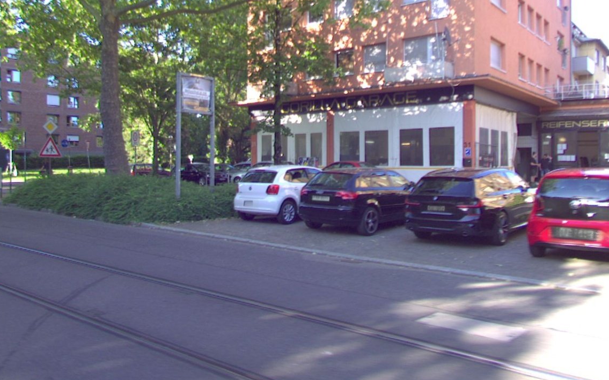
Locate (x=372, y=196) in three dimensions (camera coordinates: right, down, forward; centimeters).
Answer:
(148, 13, 1174)

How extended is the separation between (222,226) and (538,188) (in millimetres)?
7077

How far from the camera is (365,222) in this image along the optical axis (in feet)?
38.0

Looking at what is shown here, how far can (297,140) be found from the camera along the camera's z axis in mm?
28631

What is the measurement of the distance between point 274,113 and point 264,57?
264 cm

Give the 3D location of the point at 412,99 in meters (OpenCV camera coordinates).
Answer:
(4.88, -4.00, 24.20)

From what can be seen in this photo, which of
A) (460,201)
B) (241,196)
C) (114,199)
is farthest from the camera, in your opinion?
(114,199)

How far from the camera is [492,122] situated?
81.8 ft

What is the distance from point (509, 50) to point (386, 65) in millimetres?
6185

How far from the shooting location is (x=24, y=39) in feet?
107

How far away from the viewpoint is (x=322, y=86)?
89.3 ft

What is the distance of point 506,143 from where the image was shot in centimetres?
2664

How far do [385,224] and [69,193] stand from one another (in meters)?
10.00

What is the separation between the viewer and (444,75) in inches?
868

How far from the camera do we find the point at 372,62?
83.8 feet

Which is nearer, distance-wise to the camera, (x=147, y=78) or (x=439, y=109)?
(x=439, y=109)

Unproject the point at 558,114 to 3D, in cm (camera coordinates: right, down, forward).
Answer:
(1402, -408, 2991)

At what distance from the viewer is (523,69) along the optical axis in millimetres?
28410

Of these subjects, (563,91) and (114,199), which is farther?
(563,91)

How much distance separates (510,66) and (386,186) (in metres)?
16.8

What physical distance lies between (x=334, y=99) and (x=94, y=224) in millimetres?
15767

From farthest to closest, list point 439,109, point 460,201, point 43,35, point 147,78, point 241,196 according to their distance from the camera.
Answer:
point 43,35 → point 147,78 → point 439,109 → point 241,196 → point 460,201

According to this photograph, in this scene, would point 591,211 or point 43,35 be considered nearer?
point 591,211
